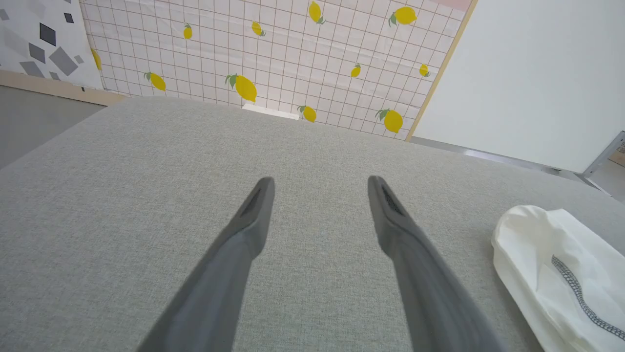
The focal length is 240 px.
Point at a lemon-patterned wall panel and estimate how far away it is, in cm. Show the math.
Position in the image: (293, 58)
Opposite edges: (102, 69), (439, 69)
Apparent span = 439 - 102 = 337 px
Physical span ~ 126.7 cm
Distance from the camera = focal length * physical span / apparent span = 240 * 126.7 / 337 = 90.2 cm
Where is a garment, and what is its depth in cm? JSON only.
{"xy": [562, 264], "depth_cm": 20.7}
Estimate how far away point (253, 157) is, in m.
0.324
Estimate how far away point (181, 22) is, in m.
0.788
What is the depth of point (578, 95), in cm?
101.9
